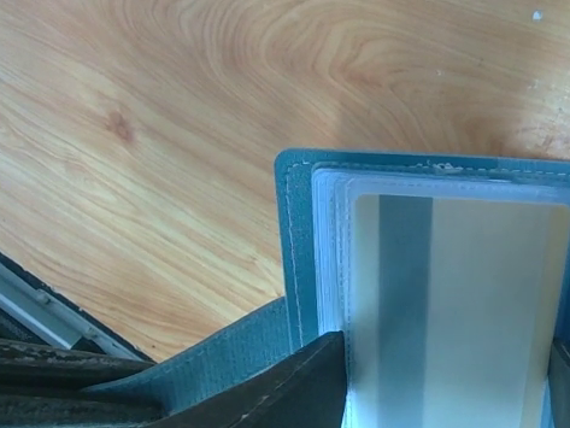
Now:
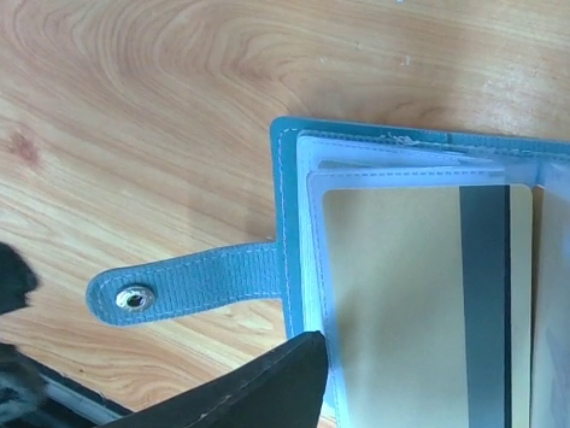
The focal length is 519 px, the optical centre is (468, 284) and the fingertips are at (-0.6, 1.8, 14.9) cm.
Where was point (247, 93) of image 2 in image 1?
[353, 98]
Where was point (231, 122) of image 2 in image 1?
[333, 125]
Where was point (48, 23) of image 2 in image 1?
[158, 6]
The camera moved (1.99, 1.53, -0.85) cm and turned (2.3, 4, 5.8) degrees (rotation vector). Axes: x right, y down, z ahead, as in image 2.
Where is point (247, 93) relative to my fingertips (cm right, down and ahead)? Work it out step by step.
Same point in image 1: (353, 98)
Lens distortion: small
With the camera's turn undone = (353, 98) rotated by (-2.3, -4, -5.8) degrees = (299, 132)
Shift in x = 299 - 247 = 52 px
Pixels from centre = 299 - 468 = -169 px
Depth = (focal length · move right - pixels from centre · move ahead) / shift = (519 · 1.99 - (-169) · (-0.85)) / 52 = (1032.81 - 143.65) / 52 = 889.16 / 52 = 17.1 cm
Right of the camera = (x - centre x) · depth / focal length = (247 - 468) · 17.1 / 519 = -7.3 cm
Down from the camera = (y - centre y) · depth / focal length = (93 - 284) · 17.1 / 519 = -6.3 cm
Offset = (right, down, depth) - fingertips = (-7.3, -6.3, 17.1) - (-0.6, 1.8, 14.9) = (-6.7, -8.1, 2.2) cm
Would closing now pinch that exact spot? no
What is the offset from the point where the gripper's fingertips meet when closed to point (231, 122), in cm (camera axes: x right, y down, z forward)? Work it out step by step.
Same point in image 1: (333, 125)
Lens distortion: small
With the camera's turn undone = (333, 125) rotated by (-2.3, -4, -5.8) degrees = (281, 161)
Shift in x = 281 - 231 = 50 px
Pixels from centre = 281 - 468 = -187 px
Depth = (focal length · move right - pixels from centre · move ahead) / shift = (519 · 1.99 - (-187) · (-0.85)) / 50 = (1032.81 - 158.95) / 50 = 873.86 / 50 = 17.5 cm
Right of the camera = (x - centre x) · depth / focal length = (231 - 468) · 17.5 / 519 = -8.0 cm
Down from the camera = (y - centre y) · depth / focal length = (122 - 284) · 17.5 / 519 = -5.5 cm
Offset = (right, down, depth) - fingertips = (-8.0, -5.5, 17.5) - (-0.6, 1.8, 14.9) = (-7.4, -7.3, 2.6) cm
Would closing now pinch that exact spot? no
